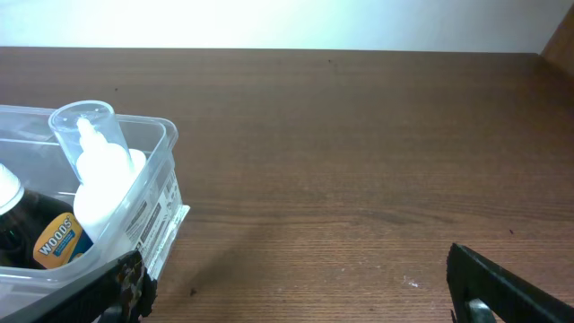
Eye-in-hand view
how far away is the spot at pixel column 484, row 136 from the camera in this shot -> 386 millimeters
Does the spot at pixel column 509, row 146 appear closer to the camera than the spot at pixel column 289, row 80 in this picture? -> yes
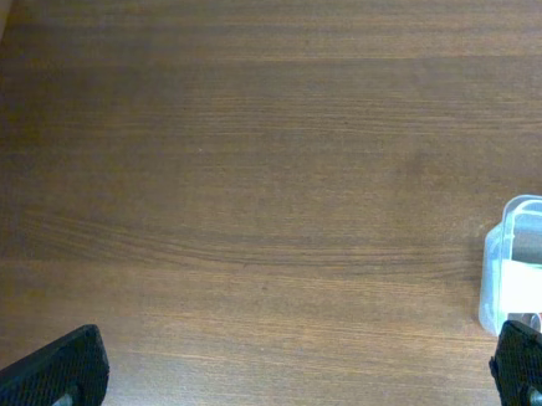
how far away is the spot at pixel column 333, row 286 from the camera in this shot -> 447 millimeters
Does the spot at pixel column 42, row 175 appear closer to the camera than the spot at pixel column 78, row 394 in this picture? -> no
